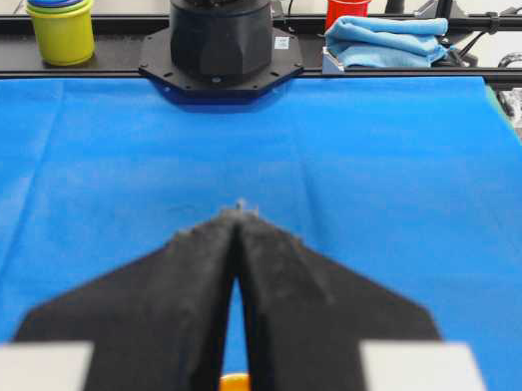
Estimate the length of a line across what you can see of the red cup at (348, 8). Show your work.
Real span: about 5.9 cm
Endpoints: (327, 8), (367, 8)
Apparent span = 367 - 327 = 40 px
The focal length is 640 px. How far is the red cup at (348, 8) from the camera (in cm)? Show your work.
Distance from the camera = focal length * real span / apparent span = 640 * 5.9 / 40 = 94.4 cm
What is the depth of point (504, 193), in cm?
64.3
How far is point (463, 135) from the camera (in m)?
0.733
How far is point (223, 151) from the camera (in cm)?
70.1
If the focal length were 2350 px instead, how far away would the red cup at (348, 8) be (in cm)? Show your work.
Distance from the camera = focal length * real span / apparent span = 2350 * 5.9 / 40 = 346.6 cm
